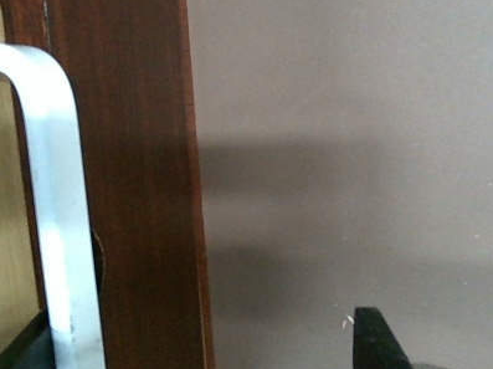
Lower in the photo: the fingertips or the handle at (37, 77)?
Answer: The fingertips.
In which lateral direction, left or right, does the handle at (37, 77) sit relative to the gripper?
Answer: Left.
